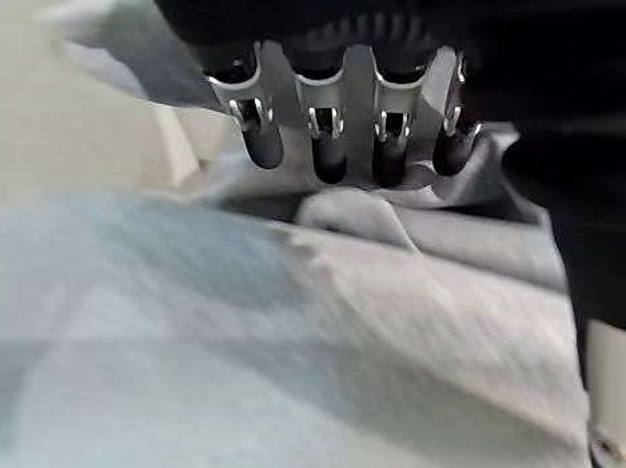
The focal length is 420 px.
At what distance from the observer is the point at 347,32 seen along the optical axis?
0.07 meters

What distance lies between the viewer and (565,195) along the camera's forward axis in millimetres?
58

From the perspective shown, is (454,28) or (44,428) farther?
(44,428)

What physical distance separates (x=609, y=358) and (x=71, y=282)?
0.13 metres

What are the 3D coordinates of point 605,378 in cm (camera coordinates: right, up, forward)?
(5.1, -2.5, 6.7)

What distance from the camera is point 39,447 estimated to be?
12.0 centimetres

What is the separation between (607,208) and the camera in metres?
0.05

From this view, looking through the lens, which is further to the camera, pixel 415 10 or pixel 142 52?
pixel 142 52

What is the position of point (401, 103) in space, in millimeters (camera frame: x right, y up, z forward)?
(27, 39, 124)

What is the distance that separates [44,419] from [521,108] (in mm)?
139

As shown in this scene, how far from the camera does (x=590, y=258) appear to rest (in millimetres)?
61

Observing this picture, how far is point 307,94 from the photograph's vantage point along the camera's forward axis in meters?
0.13

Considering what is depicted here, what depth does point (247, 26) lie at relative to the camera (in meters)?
0.08

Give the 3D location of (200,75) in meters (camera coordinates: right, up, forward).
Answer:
(-0.040, 0.058, 0.160)

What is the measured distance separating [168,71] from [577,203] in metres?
0.15

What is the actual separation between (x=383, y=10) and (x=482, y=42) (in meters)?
0.02

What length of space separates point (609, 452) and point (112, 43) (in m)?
0.19

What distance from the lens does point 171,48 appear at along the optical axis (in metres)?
0.16

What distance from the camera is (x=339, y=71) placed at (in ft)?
0.41

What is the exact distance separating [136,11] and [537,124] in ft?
0.49
